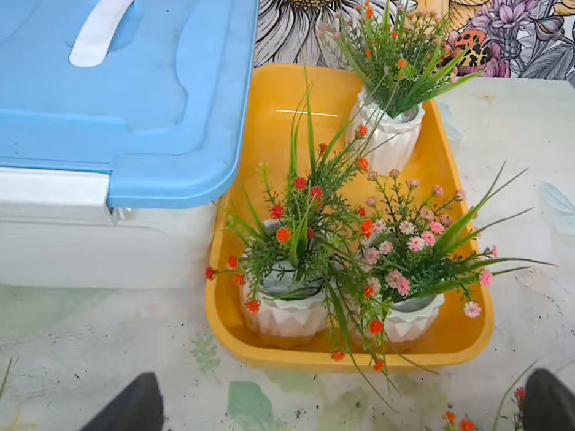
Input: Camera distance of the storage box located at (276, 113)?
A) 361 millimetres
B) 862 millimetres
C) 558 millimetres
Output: C
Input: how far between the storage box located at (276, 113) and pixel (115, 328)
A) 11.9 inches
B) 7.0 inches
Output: A
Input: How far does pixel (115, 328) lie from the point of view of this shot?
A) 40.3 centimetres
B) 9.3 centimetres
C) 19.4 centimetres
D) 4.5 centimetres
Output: A
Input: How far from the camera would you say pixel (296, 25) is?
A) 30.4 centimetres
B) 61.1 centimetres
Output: B
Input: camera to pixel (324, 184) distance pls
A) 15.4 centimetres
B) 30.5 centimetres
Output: B
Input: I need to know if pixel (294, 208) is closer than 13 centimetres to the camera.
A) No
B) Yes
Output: A
